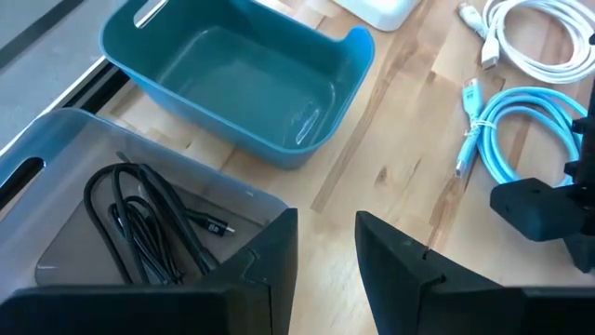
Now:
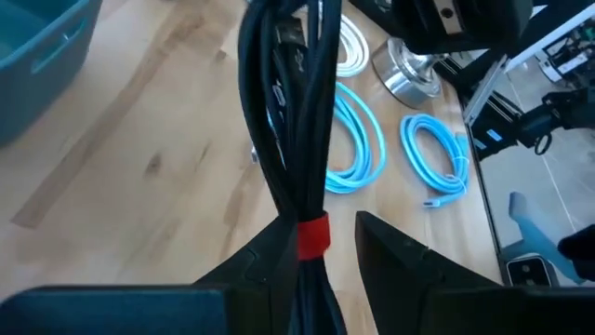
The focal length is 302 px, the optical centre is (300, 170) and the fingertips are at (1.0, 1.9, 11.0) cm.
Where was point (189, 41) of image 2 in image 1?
[405, 67]
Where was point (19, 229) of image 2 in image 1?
[314, 213]
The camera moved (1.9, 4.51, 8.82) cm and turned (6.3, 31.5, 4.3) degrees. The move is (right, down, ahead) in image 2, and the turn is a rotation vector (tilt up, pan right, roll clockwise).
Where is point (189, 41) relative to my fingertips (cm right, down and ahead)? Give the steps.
Same point in image 1: (405, 67)
Lens distortion: small
Without the rotation = (405, 67) rotated by (-6.3, -31.5, -4.3) degrees = (227, 105)
Disparity in y = 105 - 41 = 64 px
Pixels from centre = 105 - 170 = -65 px
Depth = (focal length * move down - pixels from centre * move ahead) / disparity = (302 * 4.51 - (-65) * 8.82) / 64 = (1362.02 - (-573.3)) / 64 = 1935.32 / 64 = 30.2 cm
Right of the camera = (x - centre x) * depth / focal length = (189 - 300) * 30.2 / 302 = -11.1 cm
Down from the camera = (y - centre y) * depth / focal length = (41 - 170) * 30.2 / 302 = -12.9 cm
From the fingertips = (right, down, depth) - fingertips = (-11.1, -12.9, 30.2) - (1.0, 1.9, 11.0) = (-12.1, -14.8, 19.2) cm
Between the fingers? no
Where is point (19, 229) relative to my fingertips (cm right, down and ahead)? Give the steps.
Same point in image 1: (314, 213)
Lens distortion: small
Without the rotation = (314, 213) rotated by (-6.3, -31.5, -4.3) degrees = (137, 263)
Disparity in x = 137 - 19 = 118 px
Pixels from centre = 137 - 300 = -163 px
Depth = (focal length * move right - pixels from centre * move ahead) / disparity = (302 * 1.9 - (-163) * 8.82) / 118 = (573.8 - (-1437.66)) / 118 = 2011.46 / 118 = 17.0 cm
Right of the camera ≈ -16.0 cm
Down from the camera ≈ 3.3 cm
From the fingertips = (right, down, depth) - fingertips = (-16.0, 3.3, 17.0) - (1.0, 1.9, 11.0) = (-17.0, 1.4, 6.0) cm
Between the fingers? no
